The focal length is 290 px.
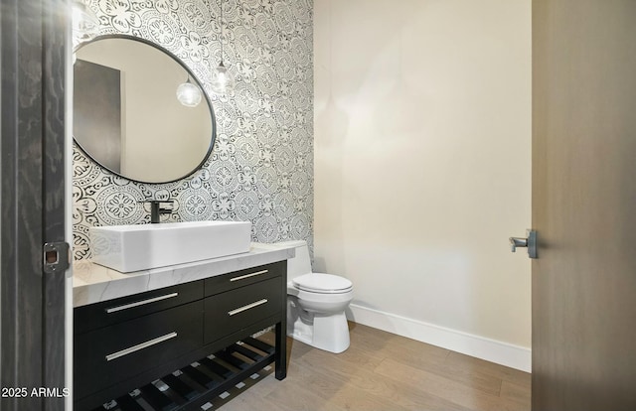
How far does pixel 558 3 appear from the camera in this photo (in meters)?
0.67

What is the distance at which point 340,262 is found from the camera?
2.77 metres

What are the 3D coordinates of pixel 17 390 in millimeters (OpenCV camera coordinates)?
(-633, 390, 608)

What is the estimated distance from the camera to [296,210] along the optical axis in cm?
271

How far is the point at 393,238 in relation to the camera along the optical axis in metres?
2.46

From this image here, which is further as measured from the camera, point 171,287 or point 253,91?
point 253,91

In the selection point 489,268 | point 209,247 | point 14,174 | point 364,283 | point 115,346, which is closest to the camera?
point 14,174

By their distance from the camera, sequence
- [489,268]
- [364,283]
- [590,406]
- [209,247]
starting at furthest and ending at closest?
1. [364,283]
2. [489,268]
3. [209,247]
4. [590,406]

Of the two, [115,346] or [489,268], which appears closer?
[115,346]

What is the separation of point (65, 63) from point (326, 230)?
237 centimetres

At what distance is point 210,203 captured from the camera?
1970mm

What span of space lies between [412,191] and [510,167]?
68cm

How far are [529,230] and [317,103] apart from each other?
2.34 m

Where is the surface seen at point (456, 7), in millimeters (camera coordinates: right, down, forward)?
(1020, -1459, 2127)

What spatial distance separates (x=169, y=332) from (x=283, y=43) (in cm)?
240

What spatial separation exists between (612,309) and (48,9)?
46.8 inches

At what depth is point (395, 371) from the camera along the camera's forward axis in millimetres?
1886

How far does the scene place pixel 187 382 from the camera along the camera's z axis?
5.31 ft

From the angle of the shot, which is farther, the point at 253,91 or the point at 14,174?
the point at 253,91

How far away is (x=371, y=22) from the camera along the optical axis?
2533 millimetres

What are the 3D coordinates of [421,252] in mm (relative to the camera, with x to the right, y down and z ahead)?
(832, 378, 2316)

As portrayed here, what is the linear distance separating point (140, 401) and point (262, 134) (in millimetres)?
1869

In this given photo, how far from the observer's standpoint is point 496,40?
1.98m
